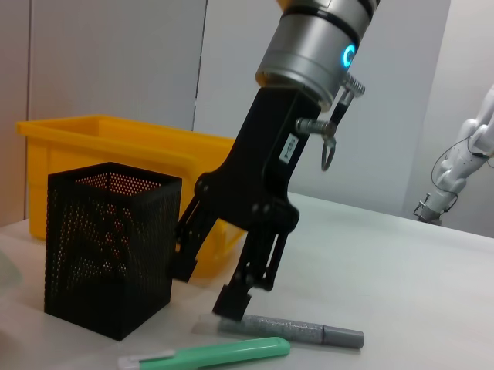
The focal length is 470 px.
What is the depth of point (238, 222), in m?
0.301
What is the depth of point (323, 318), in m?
0.414
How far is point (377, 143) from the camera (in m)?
0.808
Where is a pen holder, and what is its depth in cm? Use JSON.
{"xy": [112, 215], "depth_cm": 32.0}
